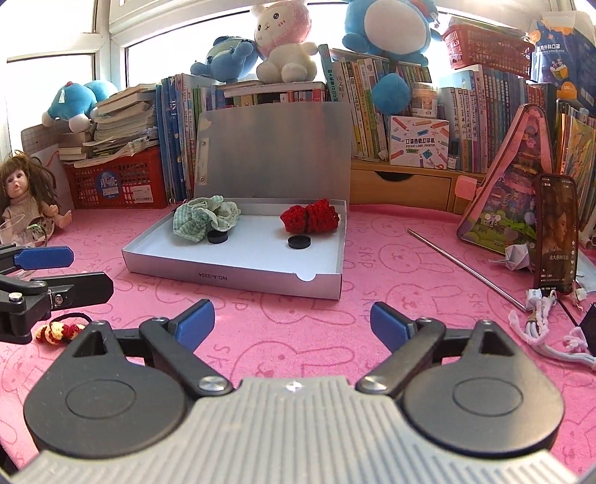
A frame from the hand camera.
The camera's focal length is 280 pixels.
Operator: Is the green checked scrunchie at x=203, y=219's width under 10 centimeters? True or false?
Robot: True
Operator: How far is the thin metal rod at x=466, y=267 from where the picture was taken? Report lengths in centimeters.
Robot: 33.0 centimeters
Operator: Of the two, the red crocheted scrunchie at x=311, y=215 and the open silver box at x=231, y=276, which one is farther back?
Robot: The red crocheted scrunchie
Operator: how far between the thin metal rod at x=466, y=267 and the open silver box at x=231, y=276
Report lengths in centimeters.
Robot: 30.9 centimeters
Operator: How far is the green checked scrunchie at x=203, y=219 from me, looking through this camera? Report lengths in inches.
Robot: 17.0 inches
